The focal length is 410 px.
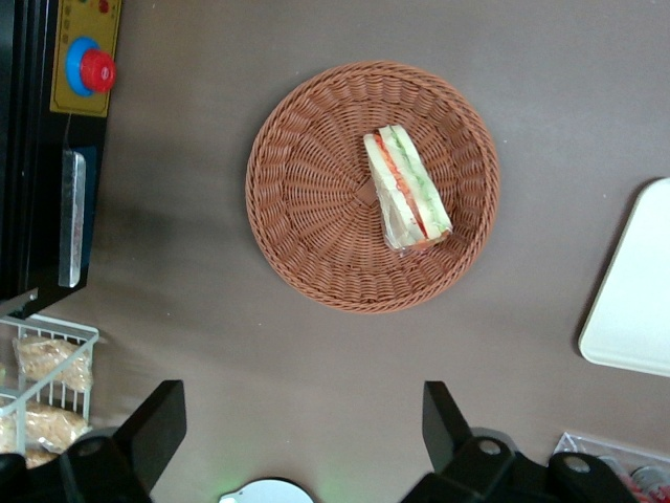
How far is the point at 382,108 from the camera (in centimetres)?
48.2

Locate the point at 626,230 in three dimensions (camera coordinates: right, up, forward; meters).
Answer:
(0.371, 0.035, 0.519)

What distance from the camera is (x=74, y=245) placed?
0.449 metres

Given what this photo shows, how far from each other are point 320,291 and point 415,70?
0.277 meters

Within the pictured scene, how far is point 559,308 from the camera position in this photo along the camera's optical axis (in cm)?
56.3

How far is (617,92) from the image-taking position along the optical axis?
476mm

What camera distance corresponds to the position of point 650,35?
0.456 meters

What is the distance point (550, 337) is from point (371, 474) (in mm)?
359

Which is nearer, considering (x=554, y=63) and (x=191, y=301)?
(x=554, y=63)

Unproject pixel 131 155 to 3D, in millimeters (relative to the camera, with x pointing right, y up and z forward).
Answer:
(-267, 131, 522)

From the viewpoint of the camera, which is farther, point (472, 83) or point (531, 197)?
point (531, 197)

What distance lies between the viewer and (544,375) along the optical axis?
23.52 inches

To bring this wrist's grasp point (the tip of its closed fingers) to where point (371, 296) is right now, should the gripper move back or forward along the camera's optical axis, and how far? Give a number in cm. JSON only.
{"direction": "forward", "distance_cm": 35.9}

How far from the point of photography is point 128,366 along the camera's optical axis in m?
0.622

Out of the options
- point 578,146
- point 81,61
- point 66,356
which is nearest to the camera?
point 81,61

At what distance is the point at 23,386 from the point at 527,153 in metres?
0.772

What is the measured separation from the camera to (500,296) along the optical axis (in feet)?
1.843

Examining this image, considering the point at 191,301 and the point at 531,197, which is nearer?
the point at 531,197

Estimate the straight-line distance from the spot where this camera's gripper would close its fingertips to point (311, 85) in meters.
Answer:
0.370

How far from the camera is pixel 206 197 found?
1.756ft

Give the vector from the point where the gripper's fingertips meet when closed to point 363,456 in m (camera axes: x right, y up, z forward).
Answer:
(0.054, -0.272, 0.495)

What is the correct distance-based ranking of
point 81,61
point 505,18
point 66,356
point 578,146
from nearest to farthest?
point 81,61 → point 505,18 → point 578,146 → point 66,356

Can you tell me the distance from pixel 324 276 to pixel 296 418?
0.850ft

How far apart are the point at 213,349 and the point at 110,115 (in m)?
0.346

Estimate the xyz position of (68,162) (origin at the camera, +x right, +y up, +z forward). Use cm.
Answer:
(-27.9, 9.7, 41.7)

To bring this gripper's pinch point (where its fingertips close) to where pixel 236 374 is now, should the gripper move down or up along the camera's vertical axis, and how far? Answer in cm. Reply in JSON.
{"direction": "down", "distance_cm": 12.7}

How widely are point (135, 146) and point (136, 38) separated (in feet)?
0.412
